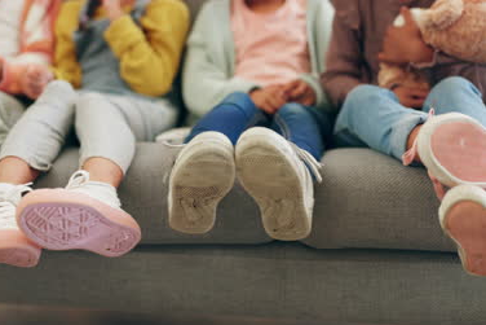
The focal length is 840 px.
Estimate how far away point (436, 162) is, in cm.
133.4
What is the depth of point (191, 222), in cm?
144.8
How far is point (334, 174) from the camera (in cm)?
153.1
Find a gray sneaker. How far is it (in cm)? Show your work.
Position in the image: (278, 181)
Endpoints: (255, 127), (301, 238)
Size in pixels = sqrt((301 - 255)**2 + (238 - 127)**2) = 120 px
Physical size ~ 19.7 cm
Distance from the camera = focal length * physical size / size in pixels = 840 * 19.7 / 120 = 137.9 cm
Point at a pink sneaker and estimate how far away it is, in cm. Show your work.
Position in the image: (79, 218)
Endpoints: (17, 209), (140, 229)
Size in pixels = sqrt((140 - 17)**2 + (229 - 209)**2) = 125 px
Physical size ~ 20.3 cm
Distance from the camera = focal length * physical size / size in pixels = 840 * 20.3 / 125 = 136.4 cm
